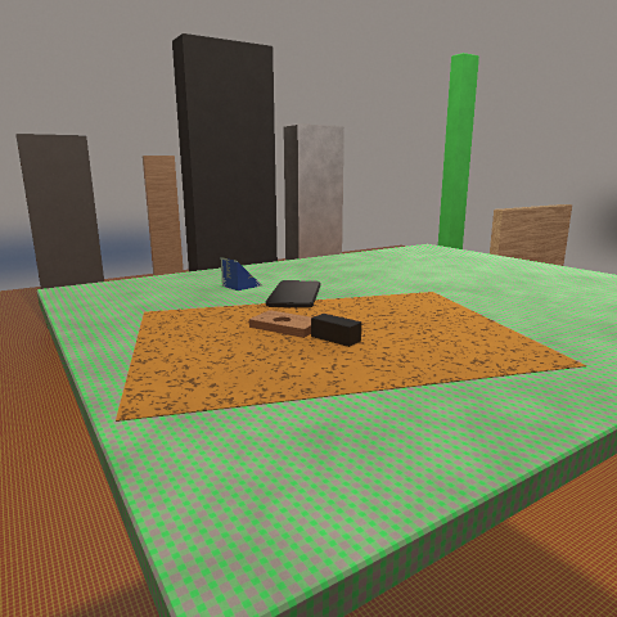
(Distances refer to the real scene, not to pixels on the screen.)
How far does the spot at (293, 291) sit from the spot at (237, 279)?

10.5 centimetres

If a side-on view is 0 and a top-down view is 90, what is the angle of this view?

16 degrees

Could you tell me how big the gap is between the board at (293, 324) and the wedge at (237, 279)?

17.3 centimetres

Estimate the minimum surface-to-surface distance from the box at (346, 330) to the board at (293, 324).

0.6 centimetres

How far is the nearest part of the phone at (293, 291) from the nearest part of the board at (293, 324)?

5.2 centimetres

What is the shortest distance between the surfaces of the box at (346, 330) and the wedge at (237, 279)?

25.9 centimetres

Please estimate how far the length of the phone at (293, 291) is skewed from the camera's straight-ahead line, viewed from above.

6 degrees

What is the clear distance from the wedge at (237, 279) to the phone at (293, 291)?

3.0 centimetres

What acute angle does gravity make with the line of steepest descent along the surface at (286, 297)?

89 degrees

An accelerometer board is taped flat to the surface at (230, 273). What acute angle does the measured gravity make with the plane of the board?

0 degrees

